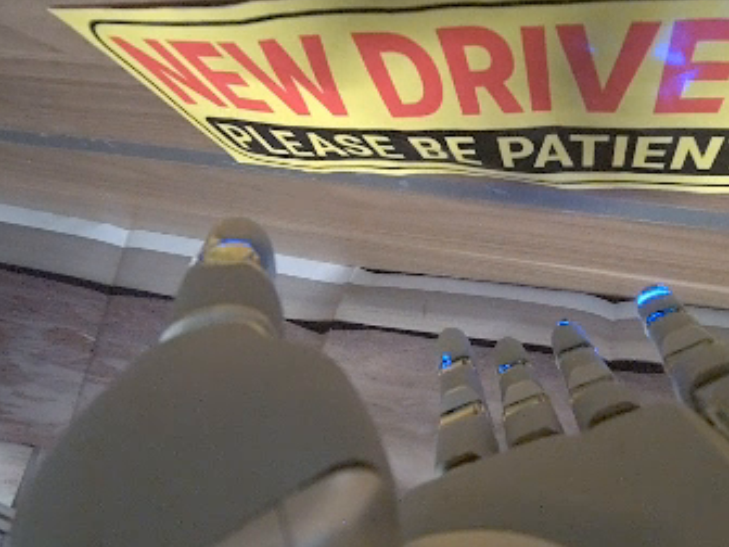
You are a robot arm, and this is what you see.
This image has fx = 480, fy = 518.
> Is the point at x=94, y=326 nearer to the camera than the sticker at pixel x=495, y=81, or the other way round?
The sticker at pixel x=495, y=81
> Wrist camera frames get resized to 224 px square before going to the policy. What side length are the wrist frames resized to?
224 px
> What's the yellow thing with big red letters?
A new driver sign
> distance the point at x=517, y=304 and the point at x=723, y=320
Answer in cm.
About 14.9 cm
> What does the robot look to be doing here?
It seems to be reaching toward a yellow sign with its hand open.
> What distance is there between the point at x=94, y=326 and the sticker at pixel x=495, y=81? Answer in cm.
About 47.0 cm
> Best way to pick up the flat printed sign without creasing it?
Gently, by an edge
